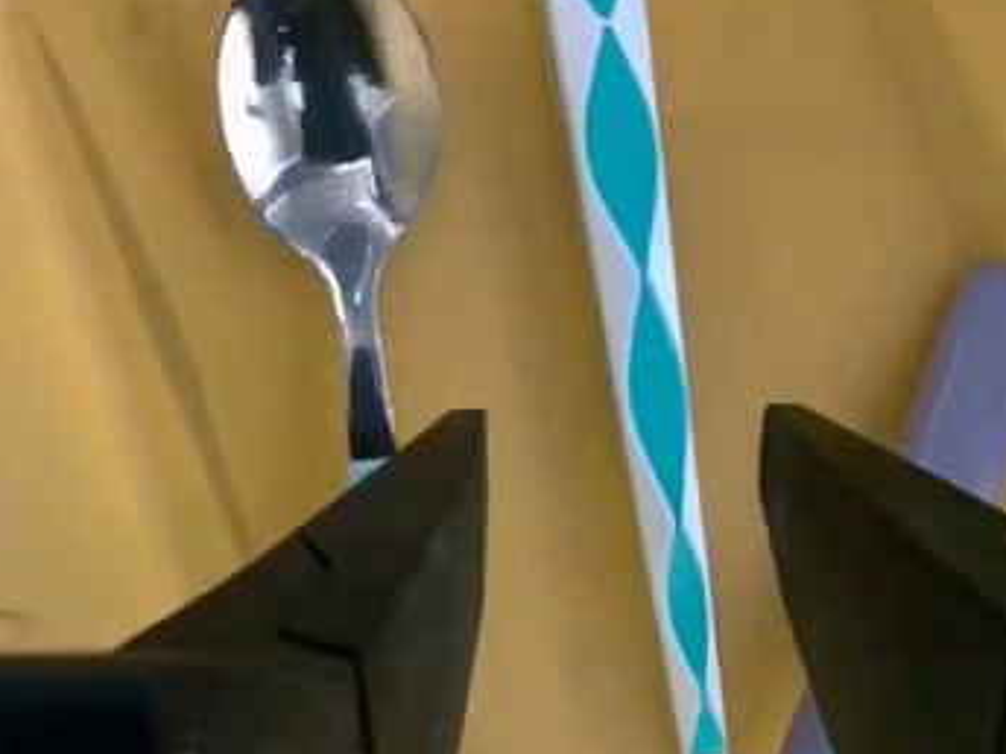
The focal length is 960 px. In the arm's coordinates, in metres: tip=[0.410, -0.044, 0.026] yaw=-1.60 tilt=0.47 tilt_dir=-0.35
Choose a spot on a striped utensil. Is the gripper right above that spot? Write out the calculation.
Striped utensil: at (633, 366)
Going straight down, the gripper lands at: (585, 447)
Error right in the image ~ 0.006 m
Error up in the image ~ 0.011 m
Image right, in the arm's axes = (cos(yaw), sin(yaw)) = (cos(-1.60), sin(-1.60)) = (-0.029, -1.000)
Image up, in the arm's axes = (-sin(yaw), cos(yaw)) = (1.000, -0.029)
Move = error right * image right + error up * image up = 0.006 * (-0.029, -1.000) + 0.011 * (1.000, -0.029) = (0.011, -0.006) m
Goal = tip + move = (0.410, -0.044) + (0.011, -0.006) = (0.421, -0.050) m
Distance to move = sqrt(0.011**2 + (-0.006)**2) = 0.013 m
Lined up (within 0.02 m)? 0.013 < 0.02, so yes
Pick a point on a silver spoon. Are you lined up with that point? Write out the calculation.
Silver spoon: at (328, 71)
Going straight down, the gripper lands at: (585, 447)
Error right in the image ~ -0.037 m
Error up in the image ~ 0.049 m
Image right, in the arm's axes = (cos(yaw), sin(yaw)) = (cos(-1.60), sin(-1.60)) = (-0.029, -1.000)
Image up, in the arm's axes = (-sin(yaw), cos(yaw)) = (1.000, -0.029)
Move = error right * image right + error up * image up = -0.037 * (-0.029, -1.000) + 0.049 * (1.000, -0.029) = (0.050, 0.036) m
Goal = tip + move = (0.410, -0.044) + (0.050, 0.036) = (0.460, -0.008) m
Distance to move = sqrt(0.050**2 + 0.036**2) = 0.062 m
Lined up (within 0.02 m)? 0.062 >= 0.02, so no
